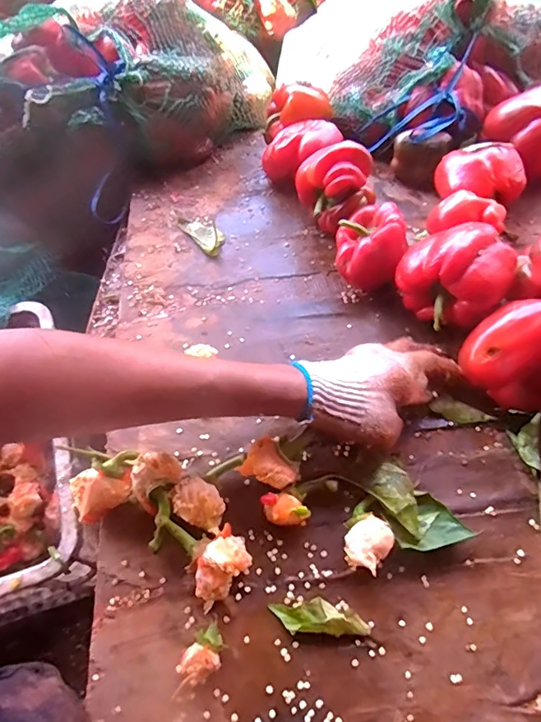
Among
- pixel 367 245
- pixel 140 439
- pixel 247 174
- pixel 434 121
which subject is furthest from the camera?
pixel 247 174

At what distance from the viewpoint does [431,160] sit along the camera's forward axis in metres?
0.605

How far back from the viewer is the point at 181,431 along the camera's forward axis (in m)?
0.441

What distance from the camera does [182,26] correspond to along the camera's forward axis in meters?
0.646

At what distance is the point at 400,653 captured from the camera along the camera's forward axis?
349mm

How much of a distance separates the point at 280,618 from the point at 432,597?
0.401 ft

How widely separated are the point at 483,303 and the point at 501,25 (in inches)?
18.07

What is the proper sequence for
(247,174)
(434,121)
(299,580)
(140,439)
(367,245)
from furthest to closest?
(247,174), (434,121), (367,245), (140,439), (299,580)

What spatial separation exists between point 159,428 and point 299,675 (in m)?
0.234

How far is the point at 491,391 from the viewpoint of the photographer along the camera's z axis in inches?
16.93

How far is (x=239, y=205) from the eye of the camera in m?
0.611

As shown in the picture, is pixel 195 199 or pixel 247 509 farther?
pixel 195 199

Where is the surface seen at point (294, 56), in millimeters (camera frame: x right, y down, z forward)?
(40, -496, 752)

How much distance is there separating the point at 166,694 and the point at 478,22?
2.651 feet

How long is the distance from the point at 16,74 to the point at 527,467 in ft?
2.461

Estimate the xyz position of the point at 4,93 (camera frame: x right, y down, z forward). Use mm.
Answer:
(-343, -345, 596)

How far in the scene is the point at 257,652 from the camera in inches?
13.80

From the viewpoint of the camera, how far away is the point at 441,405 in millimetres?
451

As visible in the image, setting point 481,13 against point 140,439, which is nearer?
point 140,439

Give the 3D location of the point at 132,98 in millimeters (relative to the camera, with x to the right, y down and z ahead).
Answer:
(-178, -340, 597)

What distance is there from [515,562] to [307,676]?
0.191 meters

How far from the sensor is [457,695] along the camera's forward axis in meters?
0.337

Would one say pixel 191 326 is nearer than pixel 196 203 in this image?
Yes
